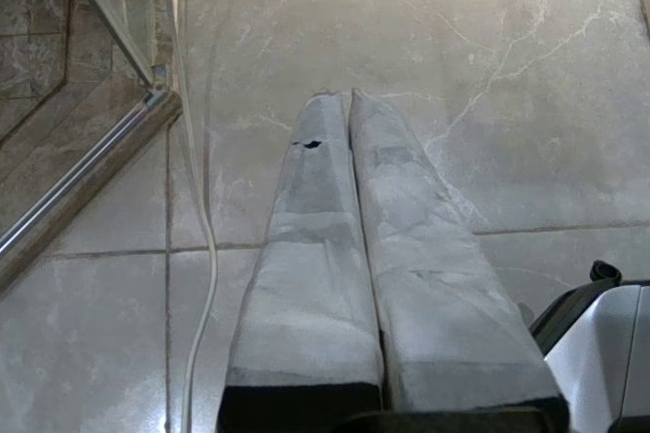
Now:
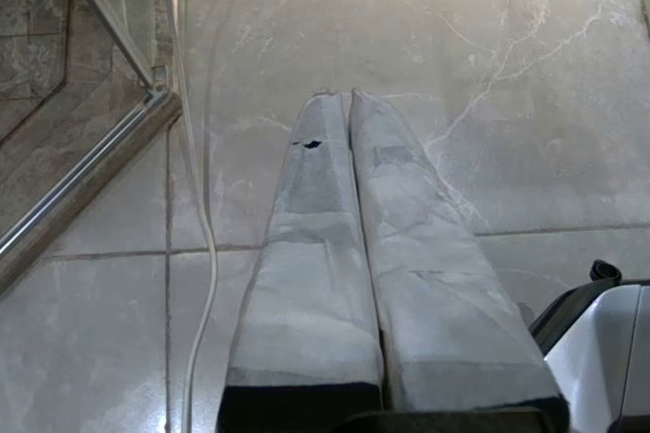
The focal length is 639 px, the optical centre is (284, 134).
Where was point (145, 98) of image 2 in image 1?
[145, 97]
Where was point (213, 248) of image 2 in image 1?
[213, 247]
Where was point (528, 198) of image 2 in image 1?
[528, 197]
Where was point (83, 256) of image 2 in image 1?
[83, 255]
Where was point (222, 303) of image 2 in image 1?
[222, 301]
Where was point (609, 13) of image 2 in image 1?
[608, 12]
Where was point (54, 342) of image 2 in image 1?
[54, 340]
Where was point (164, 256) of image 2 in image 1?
[164, 255]
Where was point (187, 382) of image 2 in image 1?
[187, 381]
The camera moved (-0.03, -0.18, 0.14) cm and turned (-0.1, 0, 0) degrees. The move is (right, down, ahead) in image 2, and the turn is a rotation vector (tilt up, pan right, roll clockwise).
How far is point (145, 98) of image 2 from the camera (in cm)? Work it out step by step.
In image 1: (145, 97)
Lens distortion: small
With the camera's turn undone = (145, 97) rotated by (0.1, 0, 0) degrees = (145, 96)
Parallax in y = 96 − 98 = -2 px, too small to triangulate
Depth ≈ 63.3 cm
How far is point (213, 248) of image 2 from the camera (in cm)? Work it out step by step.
In image 1: (213, 247)
Lens distortion: small
With the camera's turn undone = (213, 247) rotated by (0.1, 0, 0) degrees = (213, 246)
Parallax in y = 246 − 248 = -2 px, too small to triangulate
Depth ≈ 62.3 cm
